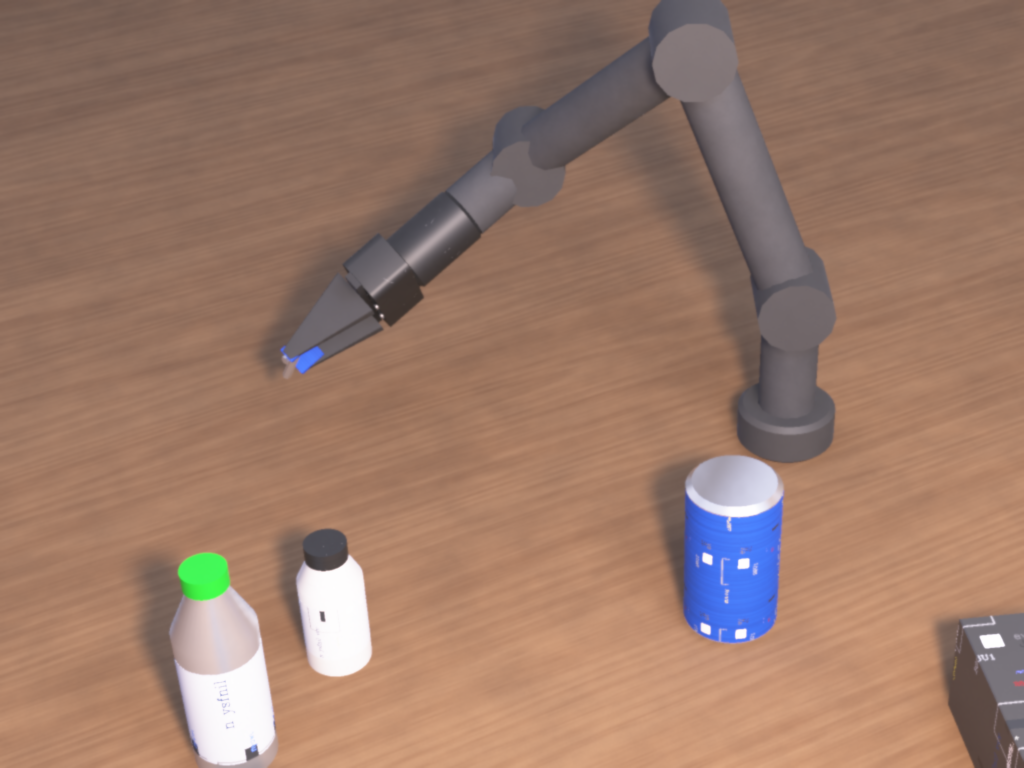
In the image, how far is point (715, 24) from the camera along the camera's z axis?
119.8cm

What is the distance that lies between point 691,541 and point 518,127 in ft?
1.274

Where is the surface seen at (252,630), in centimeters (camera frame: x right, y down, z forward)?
(-16.2, 15.4, 109.4)

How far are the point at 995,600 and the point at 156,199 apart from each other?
0.975 metres

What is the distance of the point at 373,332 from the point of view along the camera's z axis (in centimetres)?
142.1

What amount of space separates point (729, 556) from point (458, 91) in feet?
3.163

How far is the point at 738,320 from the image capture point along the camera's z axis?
61.96 inches

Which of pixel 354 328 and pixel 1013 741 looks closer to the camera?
pixel 1013 741

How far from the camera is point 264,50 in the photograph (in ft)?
6.969

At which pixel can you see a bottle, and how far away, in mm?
(333, 605), 1181 mm

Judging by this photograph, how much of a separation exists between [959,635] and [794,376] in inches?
11.74

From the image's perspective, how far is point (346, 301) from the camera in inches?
53.61

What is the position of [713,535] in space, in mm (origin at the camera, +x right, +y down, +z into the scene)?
(135, 102, 1171)

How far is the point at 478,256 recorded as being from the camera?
1.689m

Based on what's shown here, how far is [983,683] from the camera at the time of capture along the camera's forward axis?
1086 mm

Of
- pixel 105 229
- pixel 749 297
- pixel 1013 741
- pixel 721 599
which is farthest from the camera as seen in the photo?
pixel 105 229

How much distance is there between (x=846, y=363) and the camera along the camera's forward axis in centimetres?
150.9

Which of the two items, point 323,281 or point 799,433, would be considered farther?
point 323,281
